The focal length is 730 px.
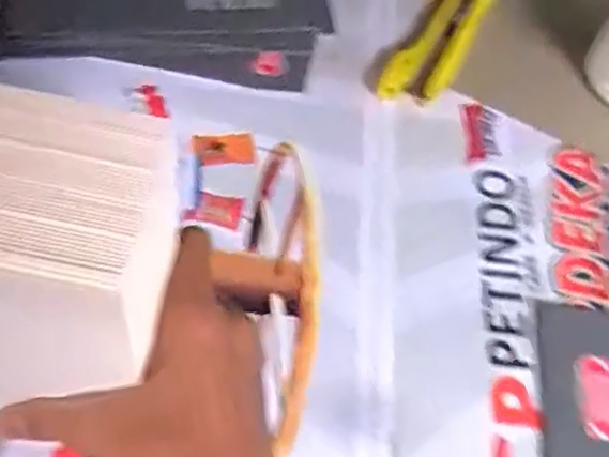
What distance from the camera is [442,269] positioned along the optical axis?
45.6cm

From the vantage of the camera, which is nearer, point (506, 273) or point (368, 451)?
point (368, 451)

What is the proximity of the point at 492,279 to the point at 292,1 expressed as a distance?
9.65 inches

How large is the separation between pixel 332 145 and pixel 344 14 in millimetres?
118

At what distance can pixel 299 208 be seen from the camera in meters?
0.461

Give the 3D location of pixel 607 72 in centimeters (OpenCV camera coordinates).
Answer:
(20.7, -10.7, 52.8)

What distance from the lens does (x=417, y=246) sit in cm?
46.5

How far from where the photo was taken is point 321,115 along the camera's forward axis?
0.504 metres

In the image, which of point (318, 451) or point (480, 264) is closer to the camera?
point (318, 451)

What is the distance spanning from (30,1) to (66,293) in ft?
1.223

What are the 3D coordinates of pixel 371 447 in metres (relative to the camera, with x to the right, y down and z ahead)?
(0.035, 0.116, 0.386)

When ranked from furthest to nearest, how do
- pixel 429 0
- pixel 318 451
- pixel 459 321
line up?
pixel 429 0
pixel 459 321
pixel 318 451

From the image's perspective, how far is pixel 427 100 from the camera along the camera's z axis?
0.514 m

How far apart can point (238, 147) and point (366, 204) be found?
0.092m

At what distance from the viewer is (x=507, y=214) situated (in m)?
0.479

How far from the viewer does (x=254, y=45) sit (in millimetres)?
517

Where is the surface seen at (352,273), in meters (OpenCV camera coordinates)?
(0.029, 0.027, 0.449)

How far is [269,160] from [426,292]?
0.430 feet

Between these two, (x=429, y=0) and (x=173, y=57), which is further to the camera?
(x=429, y=0)

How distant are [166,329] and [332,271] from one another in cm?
16.6

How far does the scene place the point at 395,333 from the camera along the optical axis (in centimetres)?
43.0

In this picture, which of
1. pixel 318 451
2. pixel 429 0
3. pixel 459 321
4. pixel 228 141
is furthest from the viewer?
pixel 429 0

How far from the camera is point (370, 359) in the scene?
41.8 cm
